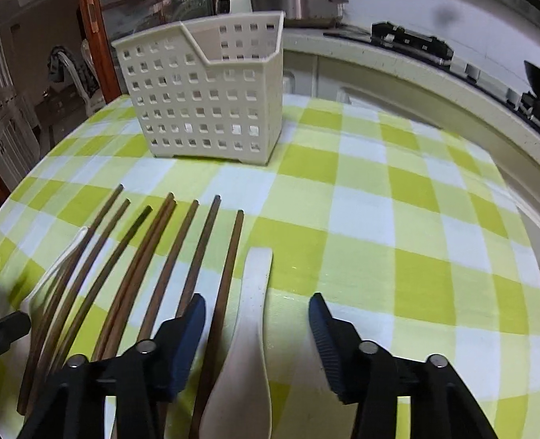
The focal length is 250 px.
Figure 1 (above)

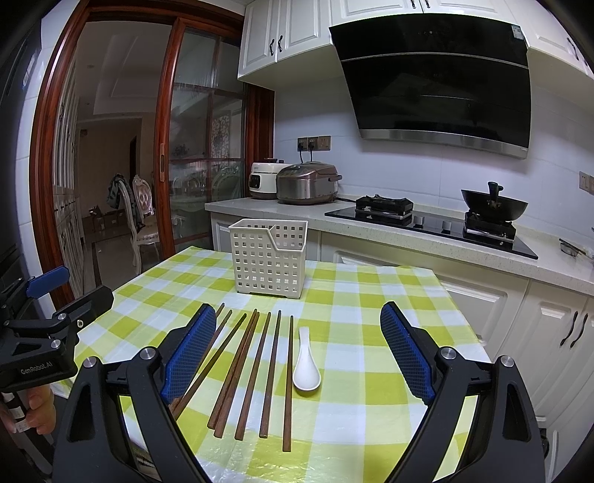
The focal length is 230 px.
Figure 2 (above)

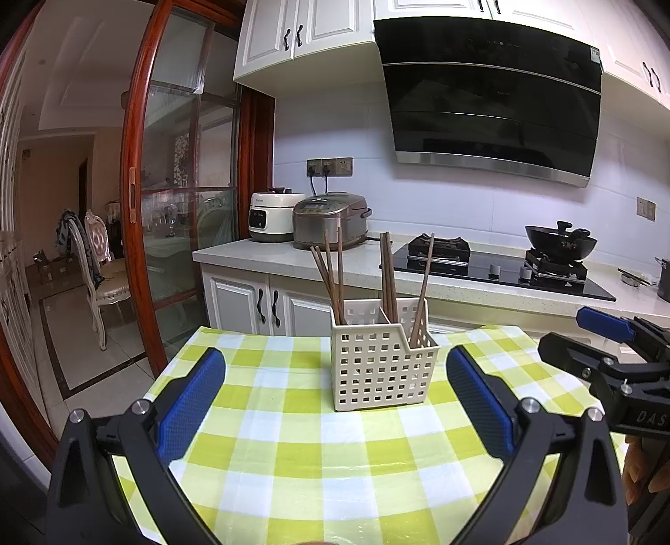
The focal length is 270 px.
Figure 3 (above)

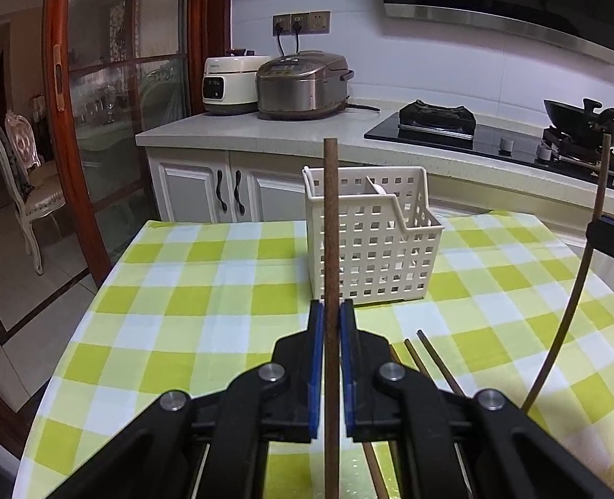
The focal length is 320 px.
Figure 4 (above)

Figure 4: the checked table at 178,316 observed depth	36.8 cm
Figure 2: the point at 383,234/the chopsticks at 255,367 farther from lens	The point at 383,234
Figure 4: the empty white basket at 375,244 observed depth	32.8 cm
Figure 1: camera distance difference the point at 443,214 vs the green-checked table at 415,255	3.1 cm
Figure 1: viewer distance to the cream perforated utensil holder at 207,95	19.3 cm
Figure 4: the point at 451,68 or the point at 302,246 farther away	The point at 451,68
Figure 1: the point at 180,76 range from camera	18.1 cm
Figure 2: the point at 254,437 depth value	17.8 cm
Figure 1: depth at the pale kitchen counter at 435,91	31.7 cm
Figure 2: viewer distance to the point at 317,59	93.6 cm
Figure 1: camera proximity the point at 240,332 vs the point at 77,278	The point at 240,332
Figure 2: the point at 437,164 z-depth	96.5 cm
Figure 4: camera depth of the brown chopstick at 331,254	12.3 cm
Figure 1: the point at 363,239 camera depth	18.4 cm
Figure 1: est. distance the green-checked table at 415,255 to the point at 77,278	28.1 cm
